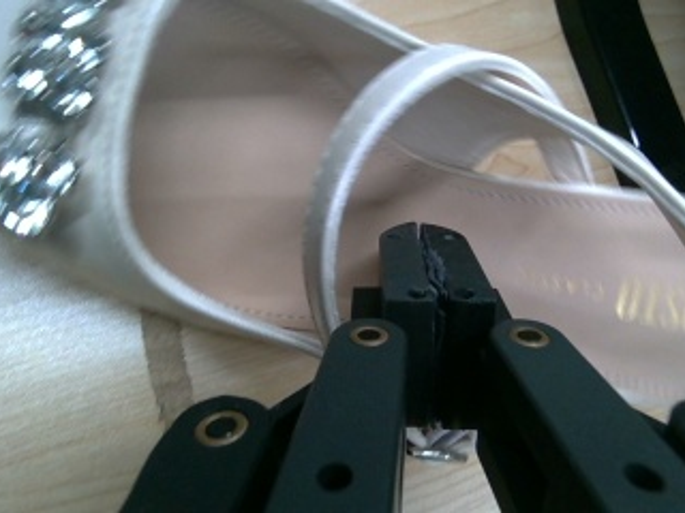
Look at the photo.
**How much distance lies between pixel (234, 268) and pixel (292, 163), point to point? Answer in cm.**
3.5 cm

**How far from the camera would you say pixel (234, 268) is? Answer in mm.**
134 mm

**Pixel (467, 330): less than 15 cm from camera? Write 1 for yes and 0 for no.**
1

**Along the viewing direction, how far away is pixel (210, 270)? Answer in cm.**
13.2 cm

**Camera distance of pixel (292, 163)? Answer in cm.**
14.0 cm

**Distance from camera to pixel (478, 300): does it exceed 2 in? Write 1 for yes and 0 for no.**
1

